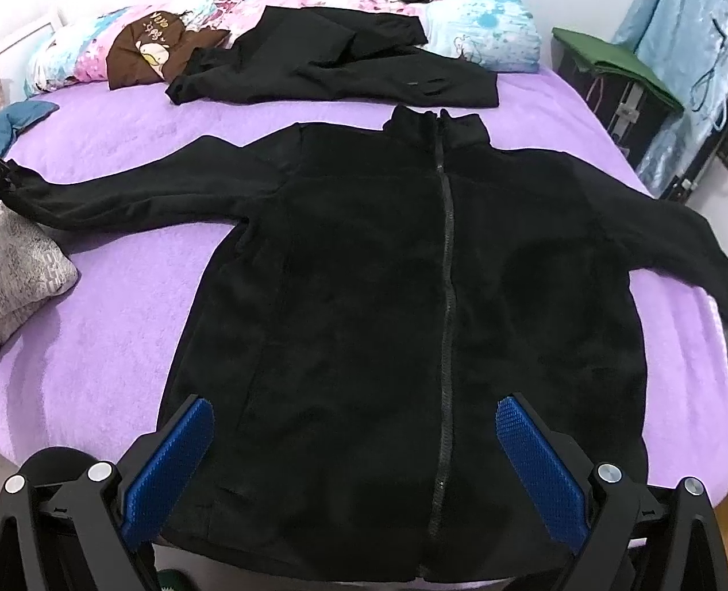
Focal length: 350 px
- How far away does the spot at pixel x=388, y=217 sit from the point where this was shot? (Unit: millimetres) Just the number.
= 433
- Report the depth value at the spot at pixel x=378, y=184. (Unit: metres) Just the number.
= 0.472
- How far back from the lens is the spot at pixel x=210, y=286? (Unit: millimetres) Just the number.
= 373
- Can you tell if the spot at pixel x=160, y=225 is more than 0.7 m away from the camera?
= Nope
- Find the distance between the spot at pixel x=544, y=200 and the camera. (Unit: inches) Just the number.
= 17.9
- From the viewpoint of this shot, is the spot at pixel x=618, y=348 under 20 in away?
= Yep
